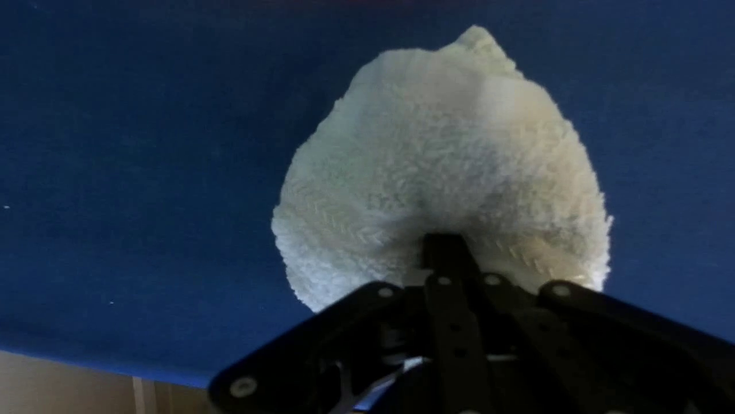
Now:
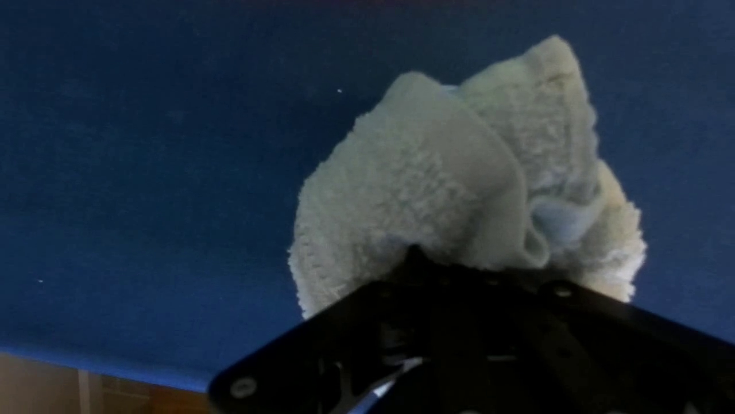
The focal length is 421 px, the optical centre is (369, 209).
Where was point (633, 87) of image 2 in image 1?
[612, 89]
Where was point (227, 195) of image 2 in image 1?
[263, 216]
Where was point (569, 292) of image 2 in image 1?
on the gripper
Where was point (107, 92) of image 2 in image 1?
[159, 138]
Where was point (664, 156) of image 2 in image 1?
[650, 147]
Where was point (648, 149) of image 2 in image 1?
[634, 142]
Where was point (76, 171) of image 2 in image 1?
[137, 205]
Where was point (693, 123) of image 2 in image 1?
[674, 115]
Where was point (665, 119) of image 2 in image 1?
[646, 114]
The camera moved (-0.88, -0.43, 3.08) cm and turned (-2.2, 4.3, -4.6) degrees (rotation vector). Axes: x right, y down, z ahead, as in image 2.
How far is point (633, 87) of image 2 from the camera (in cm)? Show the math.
Same point in image 1: (612, 89)
Lens distortion: small
With the camera's turn undone = (612, 89) rotated by (2.2, -4.3, 4.6) degrees = (583, 95)
Shift in x = 583 - 633 = -50 px
Pixels from centre = 583 - 369 = 214 px
Depth = (focal length * move right - pixels from centre * move ahead) / shift = (421 * (-0.88) - 214 * 3.08) / (-50) = (-370.48 - 659.12) / (-50) = -1029.6 / (-50) = 20.6 cm
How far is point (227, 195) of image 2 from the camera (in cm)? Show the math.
Same point in image 1: (263, 216)
Lens distortion: small
With the camera's turn undone = (263, 216) rotated by (2.2, -4.3, 4.6) degrees = (229, 190)
Shift in y = 190 - 195 = -5 px, too small to triangulate
Depth ≈ 23.4 cm
